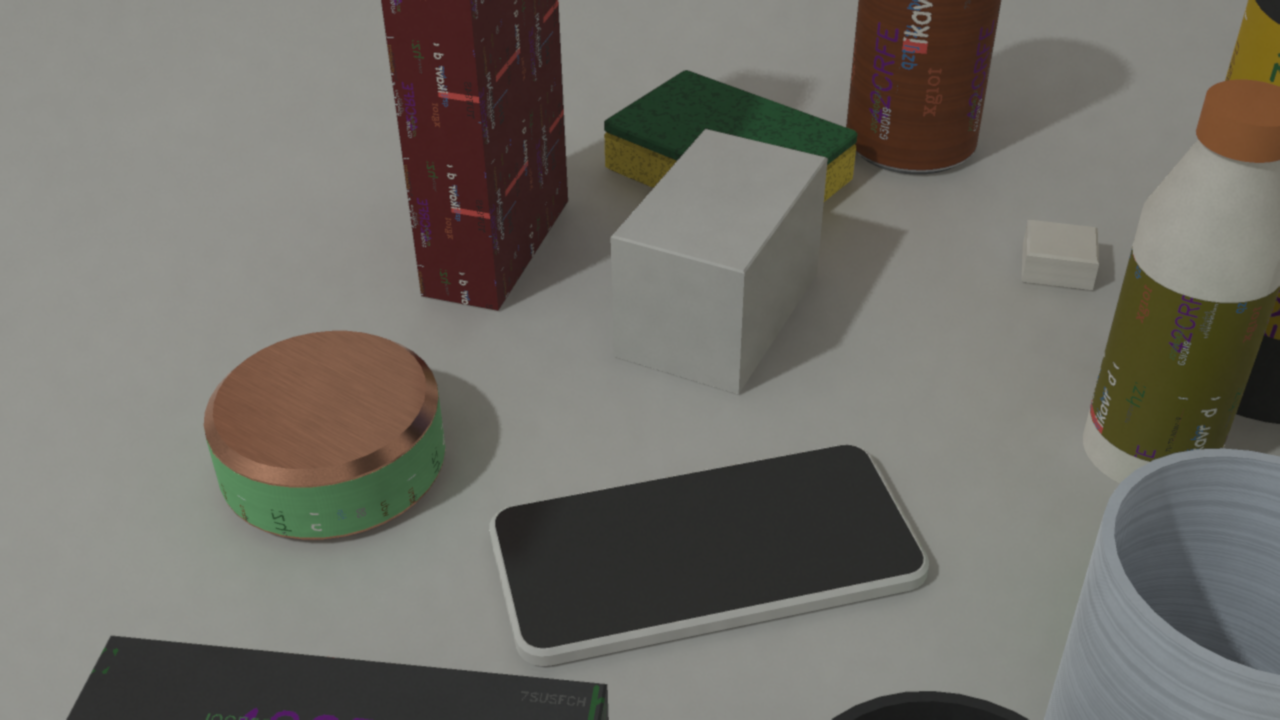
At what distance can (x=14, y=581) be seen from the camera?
489 millimetres

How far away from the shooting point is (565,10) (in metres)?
0.832

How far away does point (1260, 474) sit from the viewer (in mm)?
372

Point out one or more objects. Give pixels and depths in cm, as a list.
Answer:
- can (326,434): 49.4 cm

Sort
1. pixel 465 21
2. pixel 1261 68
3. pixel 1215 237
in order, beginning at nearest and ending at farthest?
1. pixel 1215 237
2. pixel 1261 68
3. pixel 465 21

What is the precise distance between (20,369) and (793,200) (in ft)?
1.070

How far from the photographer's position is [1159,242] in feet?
1.517

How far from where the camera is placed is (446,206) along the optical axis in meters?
0.577

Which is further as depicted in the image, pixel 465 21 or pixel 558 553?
pixel 465 21

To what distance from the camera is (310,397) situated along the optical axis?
51.0cm

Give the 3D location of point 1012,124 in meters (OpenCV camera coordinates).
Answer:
(0.194, -0.122, 0.725)

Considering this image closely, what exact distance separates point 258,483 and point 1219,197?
0.334 metres

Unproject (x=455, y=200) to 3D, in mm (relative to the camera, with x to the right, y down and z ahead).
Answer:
(-76, -66, 574)

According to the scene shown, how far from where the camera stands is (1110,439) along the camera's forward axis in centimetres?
51.6

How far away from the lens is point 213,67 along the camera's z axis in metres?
0.781

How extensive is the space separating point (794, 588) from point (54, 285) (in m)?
0.365

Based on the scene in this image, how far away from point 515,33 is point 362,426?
176 mm

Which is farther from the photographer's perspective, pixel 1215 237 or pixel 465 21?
pixel 465 21
